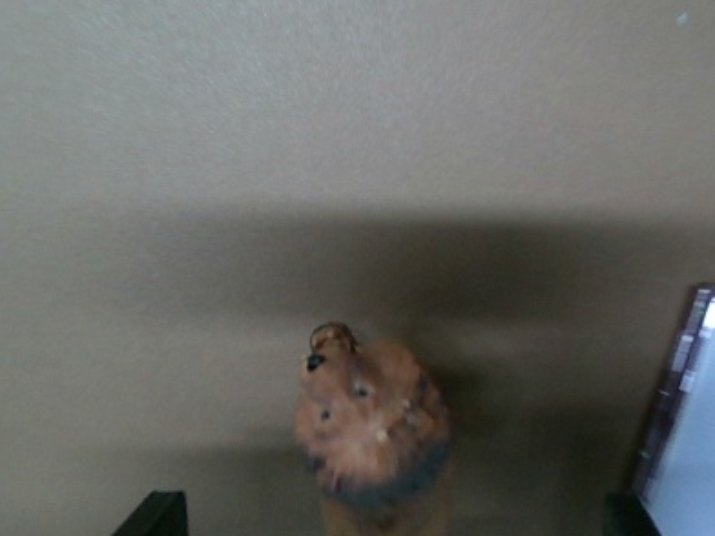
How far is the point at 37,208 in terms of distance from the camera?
0.203m

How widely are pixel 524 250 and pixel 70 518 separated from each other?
15.6cm

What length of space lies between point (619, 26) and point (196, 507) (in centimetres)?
18.7

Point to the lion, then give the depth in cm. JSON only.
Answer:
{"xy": [378, 502], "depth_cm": 14.6}

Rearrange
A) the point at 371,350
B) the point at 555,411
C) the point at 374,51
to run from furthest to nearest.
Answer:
the point at 555,411
the point at 374,51
the point at 371,350

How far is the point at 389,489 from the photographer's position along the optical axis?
0.144 meters

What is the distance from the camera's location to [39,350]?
0.695 feet

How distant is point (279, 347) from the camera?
21.0cm

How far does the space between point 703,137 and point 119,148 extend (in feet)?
0.540

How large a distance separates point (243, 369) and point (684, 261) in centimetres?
13.4

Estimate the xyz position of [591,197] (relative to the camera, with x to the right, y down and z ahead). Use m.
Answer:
(0.068, -0.020, 0.199)

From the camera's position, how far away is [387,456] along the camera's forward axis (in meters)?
0.140

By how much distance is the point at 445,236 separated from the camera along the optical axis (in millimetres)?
202

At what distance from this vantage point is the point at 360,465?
14.0 centimetres

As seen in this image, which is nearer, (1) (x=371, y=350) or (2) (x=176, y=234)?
(1) (x=371, y=350)

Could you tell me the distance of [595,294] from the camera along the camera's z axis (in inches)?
8.06

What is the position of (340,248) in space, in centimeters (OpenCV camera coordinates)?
(-0.4, -0.6, 20.4)

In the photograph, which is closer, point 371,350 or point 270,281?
point 371,350
